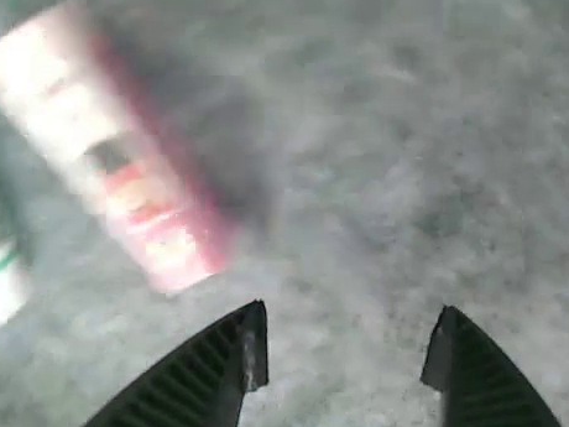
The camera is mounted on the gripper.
Q: Between the surface at (193, 369) and the pink-and-red tube at (113, 160), which is nearer the lens?
A: The surface at (193, 369)
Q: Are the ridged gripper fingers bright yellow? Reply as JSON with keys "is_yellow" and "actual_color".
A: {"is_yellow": false, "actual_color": "black"}
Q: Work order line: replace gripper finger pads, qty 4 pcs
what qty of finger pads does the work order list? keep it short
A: 4 pcs
Q: Depth of the surface at (327, 282) from the viewer?
A: 14.1 cm
Q: quick check: the surface at (92, 336) or the surface at (223, 417) closer to cam?
A: The surface at (223, 417)
Q: Please tell me the depth of the surface at (433, 322) as seen from the camera.
A: 14.5 cm
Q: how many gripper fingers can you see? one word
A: Two
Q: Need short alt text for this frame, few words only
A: Blurry pink-and-white package on grey surface
